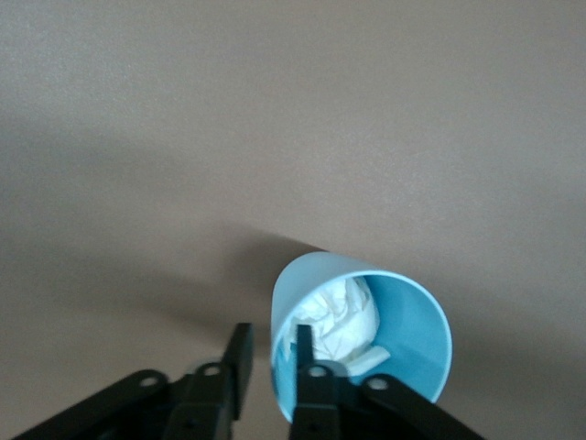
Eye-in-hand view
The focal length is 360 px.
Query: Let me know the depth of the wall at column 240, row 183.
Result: 0.201m
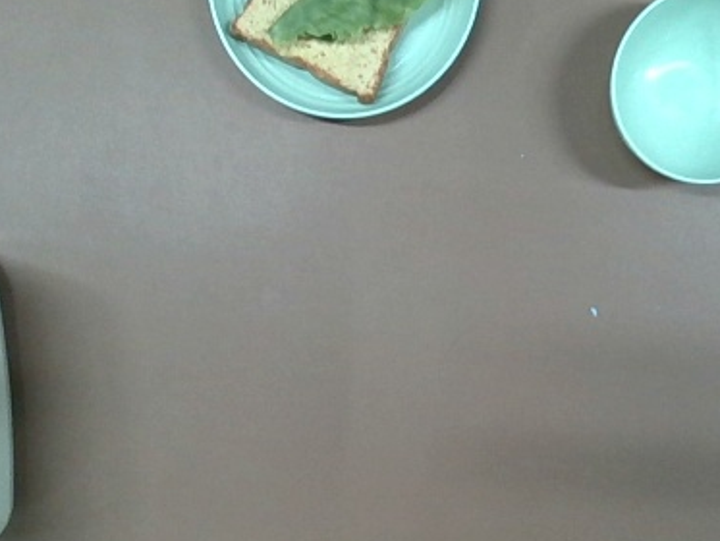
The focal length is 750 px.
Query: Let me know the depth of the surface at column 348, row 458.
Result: 0.595m
